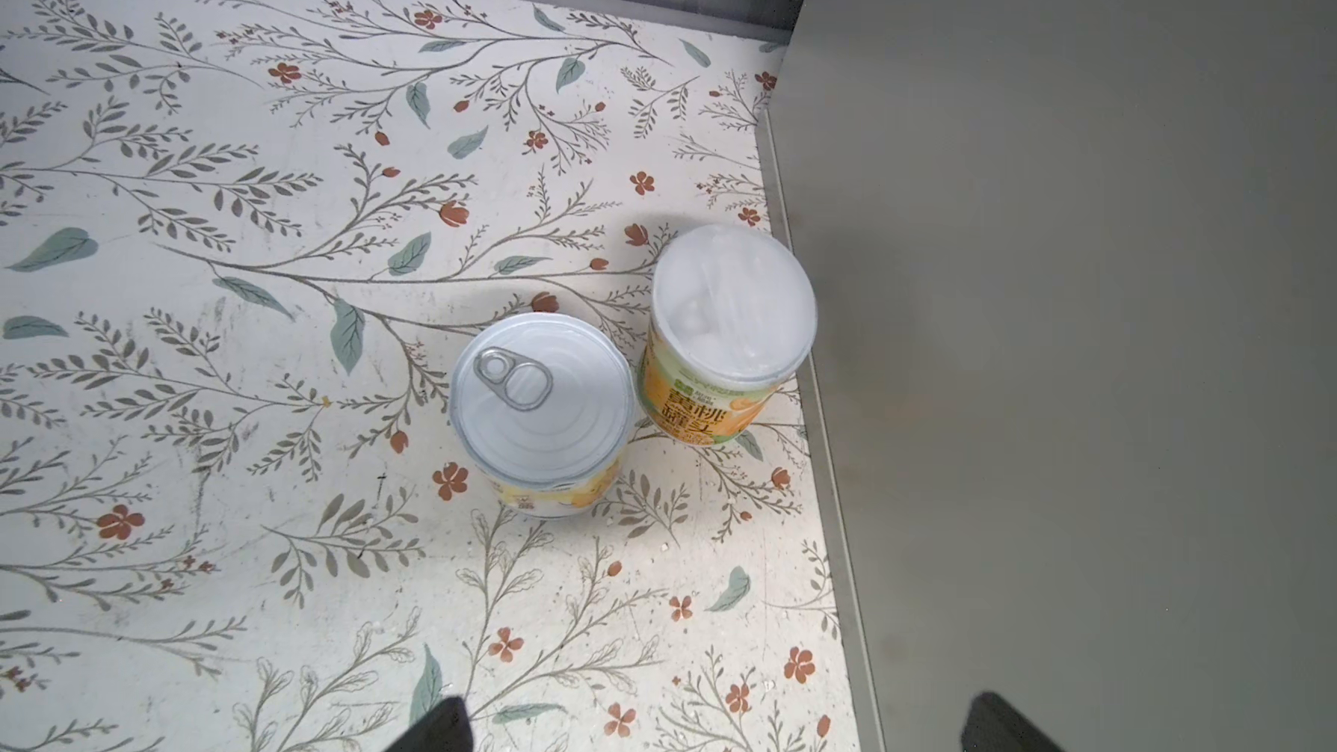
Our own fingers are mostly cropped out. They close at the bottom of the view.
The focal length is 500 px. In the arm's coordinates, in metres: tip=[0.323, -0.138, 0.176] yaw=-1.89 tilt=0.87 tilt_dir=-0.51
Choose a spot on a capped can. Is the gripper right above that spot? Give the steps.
Capped can: at (730, 322)
Spot straight below the gripper: (638, 681)
Error right in the picture ≈ 0.025 m
Error up in the picture ≈ 0.136 m
Picture right, in the arm's axes = (cos(yaw), sin(yaw)) = (cos(-1.89), sin(-1.89)) = (-0.314, -0.949)
Picture up, in the arm's axes = (-sin(yaw), cos(yaw)) = (0.949, -0.314)
Move = error right × picture right + error up × picture up = 0.025 × (-0.314, -0.949) + 0.136 × (0.949, -0.314) = (0.121, -0.066) m
New position = tip + move = (0.323, -0.138) + (0.121, -0.066) = (0.444, -0.204) m
Length of the move = √(0.121² + (-0.066)²) = 0.138 m
Lined up (within 0.02 m)? 0.138 ≥ 0.02, so no
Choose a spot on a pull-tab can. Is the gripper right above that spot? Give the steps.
Pull-tab can: at (539, 408)
Spot straight below the gripper: (638, 681)
Error right in the picture ≈ -0.051 m
Error up in the picture ≈ 0.101 m
Picture right, in the arm's axes = (cos(yaw), sin(yaw)) = (cos(-1.89), sin(-1.89)) = (-0.314, -0.949)
Picture up, in the arm's axes = (-sin(yaw), cos(yaw)) = (0.949, -0.314)
Move = error right × picture right + error up × picture up = -0.051 × (-0.314, -0.949) + 0.101 × (0.949, -0.314) = (0.112, 0.017) m
New position = tip + move = (0.323, -0.138) + (0.112, 0.017) = (0.435, -0.121) m
Length of the move = √(0.112² + 0.017²) = 0.113 m
Lined up (within 0.02 m)? 0.113 ≥ 0.02, so no
